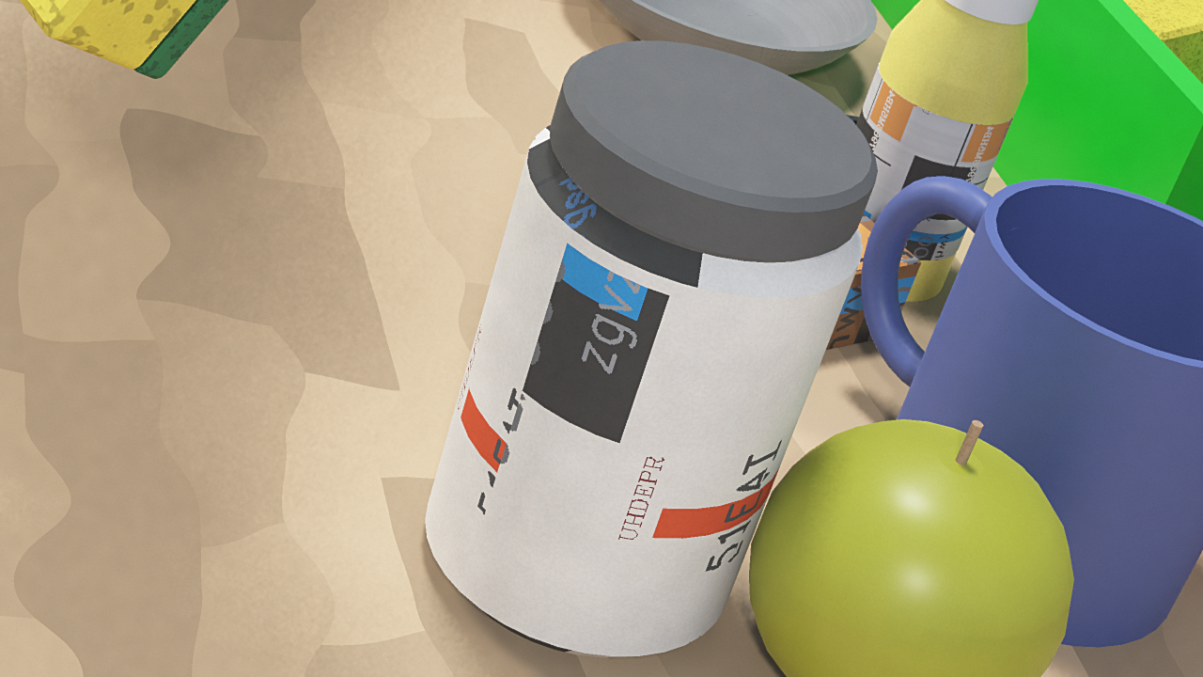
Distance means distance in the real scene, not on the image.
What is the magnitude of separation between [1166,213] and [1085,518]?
9.2 centimetres

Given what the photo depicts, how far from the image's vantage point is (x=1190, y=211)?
0.652m

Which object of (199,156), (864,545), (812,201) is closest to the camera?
(812,201)

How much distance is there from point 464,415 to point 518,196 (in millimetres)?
52

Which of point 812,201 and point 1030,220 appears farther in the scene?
point 1030,220

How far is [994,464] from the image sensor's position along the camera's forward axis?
0.459m

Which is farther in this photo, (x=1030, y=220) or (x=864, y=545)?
(x=1030, y=220)

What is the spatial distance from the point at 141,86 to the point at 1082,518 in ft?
0.998

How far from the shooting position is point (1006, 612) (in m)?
0.441

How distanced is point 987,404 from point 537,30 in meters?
0.288

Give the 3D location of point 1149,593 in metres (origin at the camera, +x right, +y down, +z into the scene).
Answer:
(0.134, 0.062, 0.521)

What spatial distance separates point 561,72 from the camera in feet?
2.350

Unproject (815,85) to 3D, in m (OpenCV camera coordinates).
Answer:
(0.077, -0.091, 0.764)

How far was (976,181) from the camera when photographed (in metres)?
0.631

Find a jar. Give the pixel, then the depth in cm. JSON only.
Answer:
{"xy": [647, 346], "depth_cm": 42.1}

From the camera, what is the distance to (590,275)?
420 mm

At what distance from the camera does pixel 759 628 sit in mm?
470

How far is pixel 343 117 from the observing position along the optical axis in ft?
2.130
